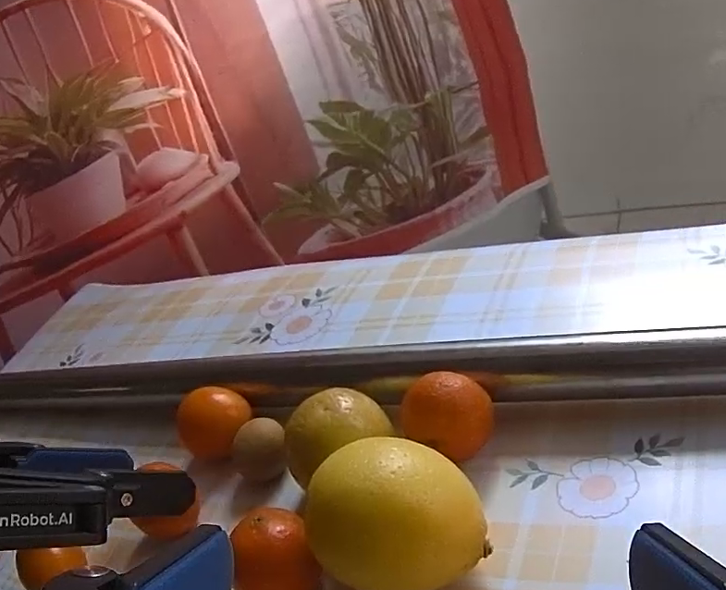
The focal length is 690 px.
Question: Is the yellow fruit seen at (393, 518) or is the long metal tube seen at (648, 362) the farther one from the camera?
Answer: the long metal tube

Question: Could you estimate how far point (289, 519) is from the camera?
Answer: 9.7 inches

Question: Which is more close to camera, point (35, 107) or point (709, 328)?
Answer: point (709, 328)

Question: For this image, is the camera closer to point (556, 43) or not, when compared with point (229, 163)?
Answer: no

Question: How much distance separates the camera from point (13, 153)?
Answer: 32.8 inches

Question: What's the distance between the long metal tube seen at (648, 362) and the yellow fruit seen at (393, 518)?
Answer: 4.8 inches

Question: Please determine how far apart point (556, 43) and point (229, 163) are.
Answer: 25.7 inches

